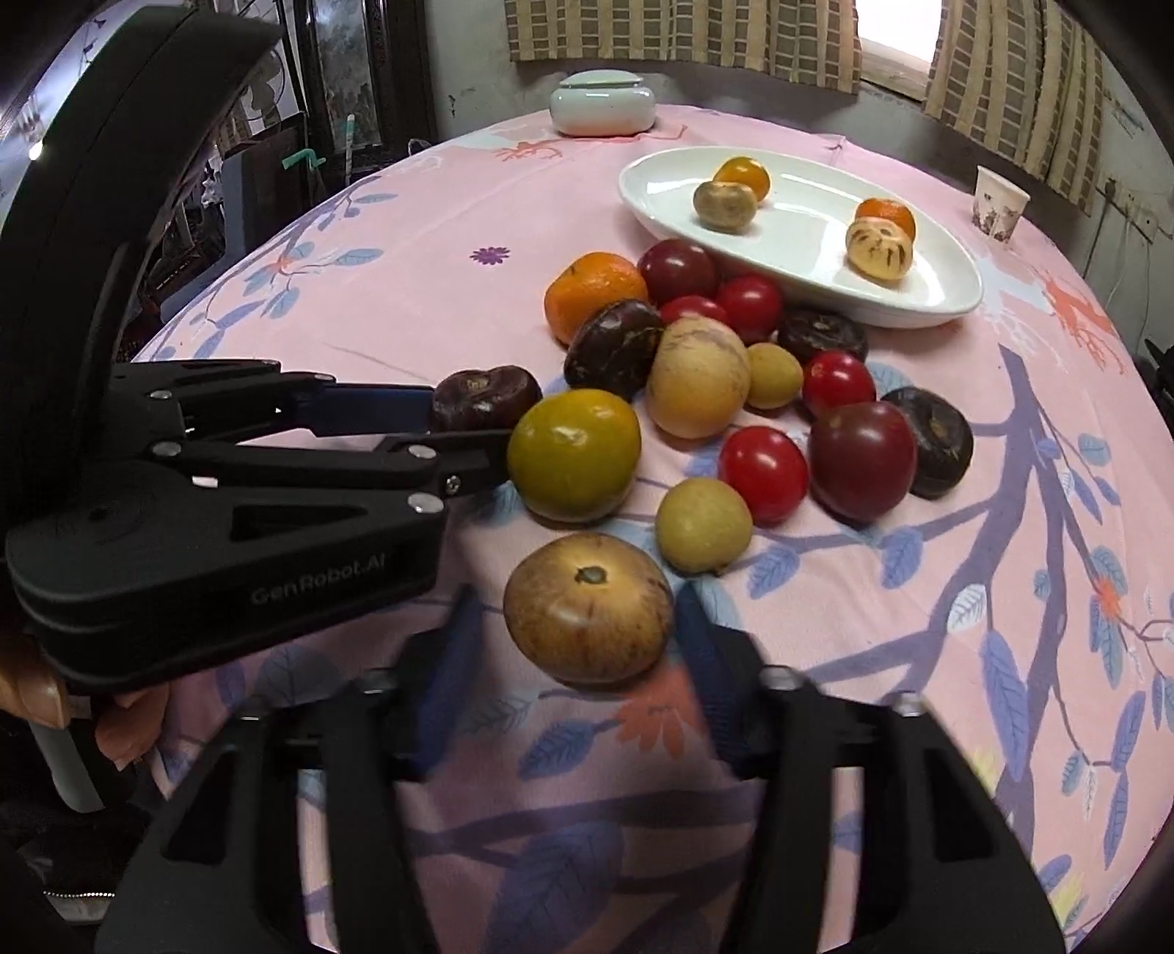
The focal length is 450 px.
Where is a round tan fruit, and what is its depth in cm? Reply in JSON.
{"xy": [588, 601], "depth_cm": 9.7}
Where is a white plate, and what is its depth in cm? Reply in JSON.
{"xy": [792, 240], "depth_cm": 24.5}
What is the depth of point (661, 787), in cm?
9.3
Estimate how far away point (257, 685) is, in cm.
10.4
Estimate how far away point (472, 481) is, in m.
0.123
